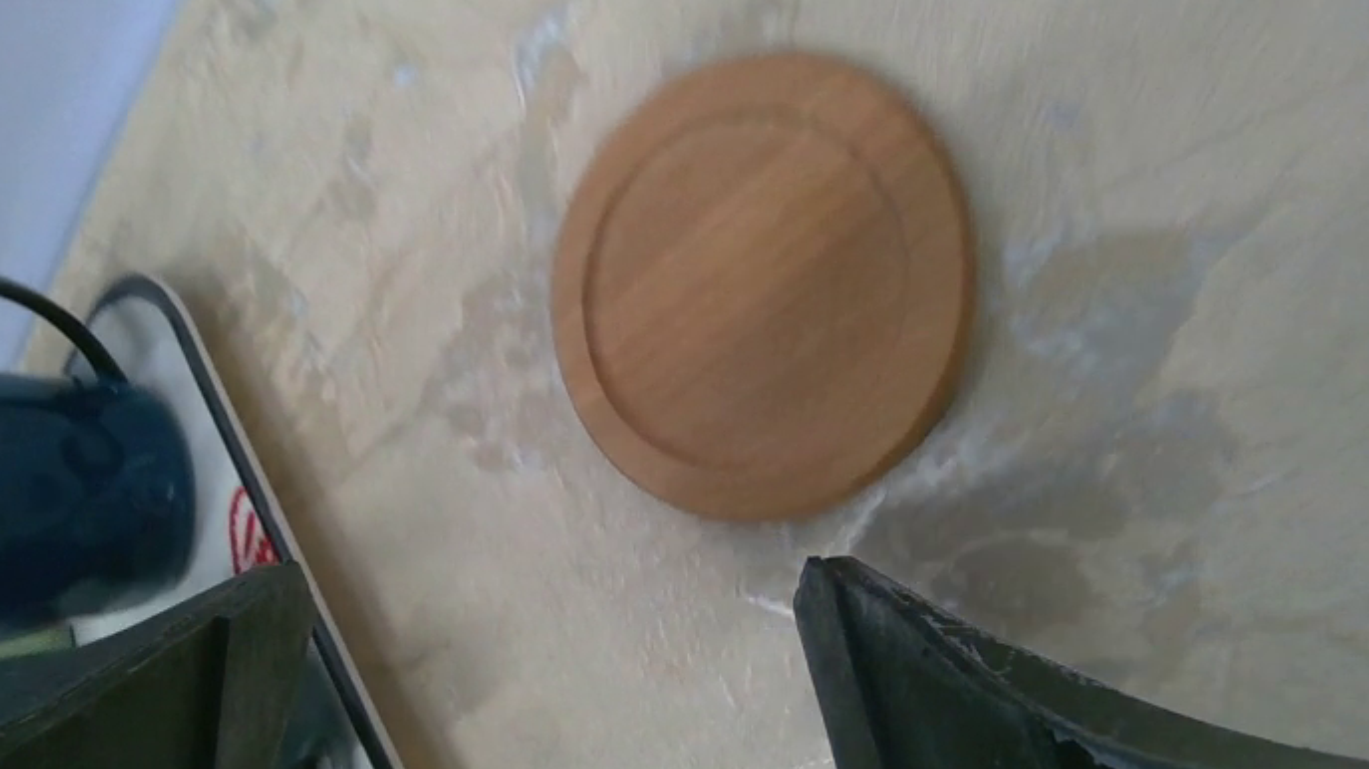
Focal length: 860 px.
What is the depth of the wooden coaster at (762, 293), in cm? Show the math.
Physical span ≈ 8.9 cm
Opposite edges: (763, 56), (763, 518)
Span in pixels = 518 - 56 = 462 px
Depth = focal length · physical span / span in pixels = 860 · 8.9 / 462 = 16.6 cm
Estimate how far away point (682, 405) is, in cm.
17.6
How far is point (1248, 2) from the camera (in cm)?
12.3
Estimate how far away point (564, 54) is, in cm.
19.6
